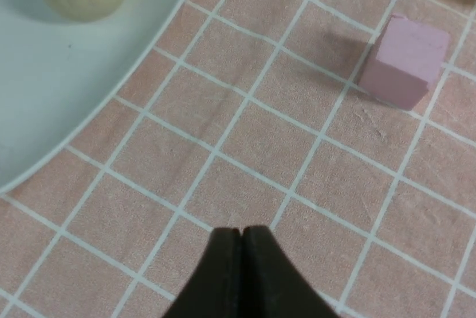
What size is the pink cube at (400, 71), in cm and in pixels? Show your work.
Real size ≈ 4.7 cm
Edges: (389, 102), (419, 24)
Size in the image = √((419 − 389)² + (102 − 24)²) = 84 px
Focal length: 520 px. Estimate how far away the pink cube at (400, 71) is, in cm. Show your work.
Depth = focal length × real size ÷ size in the image = 520 × 4.7 ÷ 84 = 29.1 cm
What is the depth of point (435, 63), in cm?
28.3
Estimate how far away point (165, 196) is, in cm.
28.8
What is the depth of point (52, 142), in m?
0.285
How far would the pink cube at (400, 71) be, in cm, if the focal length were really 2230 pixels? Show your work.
Depth = focal length × real size ÷ size in the image = 2230 × 4.7 ÷ 84 = 124.8 cm
